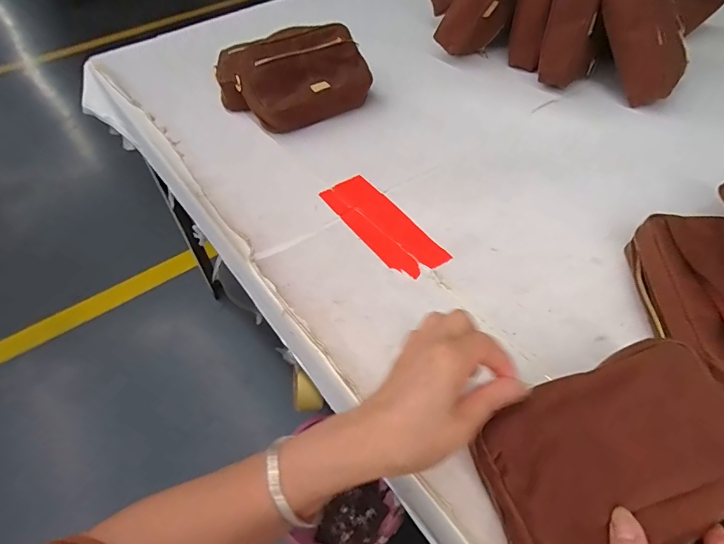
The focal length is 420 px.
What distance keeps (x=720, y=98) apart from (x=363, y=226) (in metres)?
0.837

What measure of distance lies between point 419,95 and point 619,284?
41.6cm

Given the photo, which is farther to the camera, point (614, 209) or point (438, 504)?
point (614, 209)

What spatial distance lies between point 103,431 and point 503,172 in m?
1.650

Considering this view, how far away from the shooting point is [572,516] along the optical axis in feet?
0.909

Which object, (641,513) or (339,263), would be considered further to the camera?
(339,263)

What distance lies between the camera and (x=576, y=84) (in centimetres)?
75.8

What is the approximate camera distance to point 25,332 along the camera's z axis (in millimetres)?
1424

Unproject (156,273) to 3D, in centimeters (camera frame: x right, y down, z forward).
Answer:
(-73.5, 0.5, 150.2)

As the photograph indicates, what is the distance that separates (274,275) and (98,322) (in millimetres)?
1278

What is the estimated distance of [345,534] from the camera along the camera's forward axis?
981 millimetres

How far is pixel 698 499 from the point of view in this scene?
279 mm

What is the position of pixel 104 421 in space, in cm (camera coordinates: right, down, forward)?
(-94.4, 54.7, 151.9)

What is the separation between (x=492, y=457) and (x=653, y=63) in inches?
25.98

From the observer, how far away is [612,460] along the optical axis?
292 millimetres

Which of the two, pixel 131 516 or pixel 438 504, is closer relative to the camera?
pixel 131 516

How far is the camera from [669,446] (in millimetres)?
292

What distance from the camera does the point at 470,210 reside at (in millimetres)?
546

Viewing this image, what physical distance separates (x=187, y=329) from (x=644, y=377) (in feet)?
4.710

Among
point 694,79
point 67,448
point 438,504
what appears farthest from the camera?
point 67,448

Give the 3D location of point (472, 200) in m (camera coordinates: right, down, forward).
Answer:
(0.143, -0.092, 0.553)

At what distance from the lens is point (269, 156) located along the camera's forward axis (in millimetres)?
626

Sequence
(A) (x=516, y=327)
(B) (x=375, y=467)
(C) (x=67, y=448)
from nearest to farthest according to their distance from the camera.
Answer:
(B) (x=375, y=467) < (A) (x=516, y=327) < (C) (x=67, y=448)
